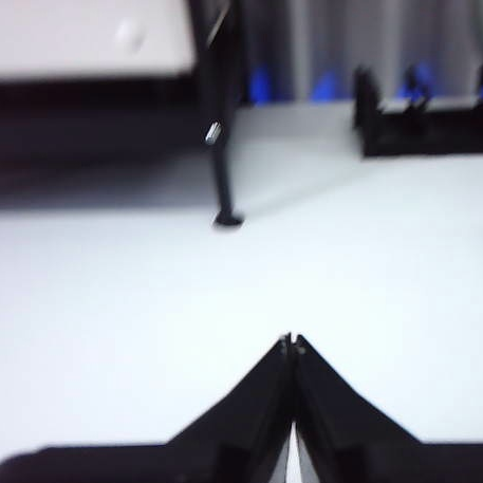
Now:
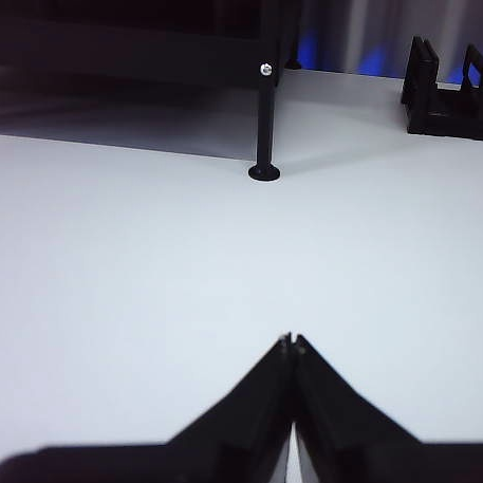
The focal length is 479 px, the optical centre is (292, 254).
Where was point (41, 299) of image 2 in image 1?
[25, 388]
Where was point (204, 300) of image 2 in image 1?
[181, 365]
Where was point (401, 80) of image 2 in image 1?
[352, 103]
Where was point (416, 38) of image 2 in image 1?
[357, 70]
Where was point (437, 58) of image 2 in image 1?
[379, 86]
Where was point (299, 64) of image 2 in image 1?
[252, 101]
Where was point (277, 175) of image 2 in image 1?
[242, 221]
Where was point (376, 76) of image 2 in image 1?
[328, 101]
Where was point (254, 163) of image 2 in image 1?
[217, 212]
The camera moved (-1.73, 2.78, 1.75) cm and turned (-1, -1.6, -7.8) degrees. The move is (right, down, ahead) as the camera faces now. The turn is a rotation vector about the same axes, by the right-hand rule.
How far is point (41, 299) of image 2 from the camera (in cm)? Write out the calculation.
In image 1: (25, 388)
Lens distortion: small
Without the rotation = (25, 388) rotated by (1, 1.6, 7.8) degrees = (29, 341)
Shift in y = 341 - 299 = 42 px
Pixels from centre = 341 - 254 = 87 px
Depth = (focal length × move down - pixels from centre × move ahead) / shift = (479 × 2.78 - 87 × 1.75) / 42 = (1331.62 - 152.25) / 42 = 1179.37 / 42 = 28.1 cm
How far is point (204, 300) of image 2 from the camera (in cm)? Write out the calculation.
In image 1: (181, 365)
Lens distortion: small
Without the rotation = (181, 365) rotated by (1, 1.6, 7.8) degrees = (182, 341)
Shift in y = 341 - 300 = 41 px
Pixels from centre = 341 - 254 = 87 px
Depth = (focal length × move down - pixels from centre × move ahead) / shift = (479 × 2.78 - 87 × 1.75) / 41 = (1331.62 - 152.25) / 41 = 1179.37 / 41 = 28.8 cm
